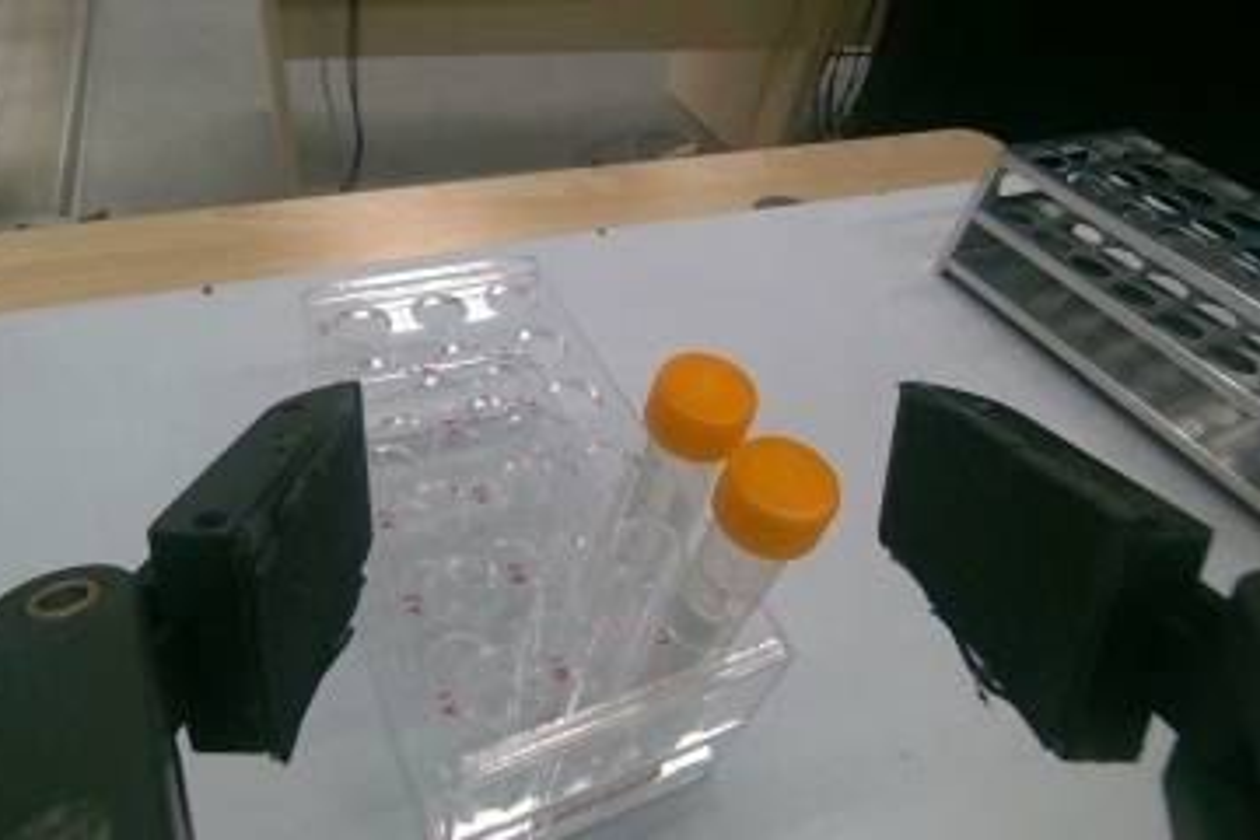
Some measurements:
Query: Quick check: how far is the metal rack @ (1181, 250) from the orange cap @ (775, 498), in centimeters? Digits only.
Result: 29.9
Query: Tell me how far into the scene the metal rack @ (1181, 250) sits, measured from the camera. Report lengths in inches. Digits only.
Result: 12.3
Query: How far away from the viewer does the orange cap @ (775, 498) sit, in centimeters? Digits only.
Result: 13.1
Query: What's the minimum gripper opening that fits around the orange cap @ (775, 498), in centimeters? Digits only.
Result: 2.0
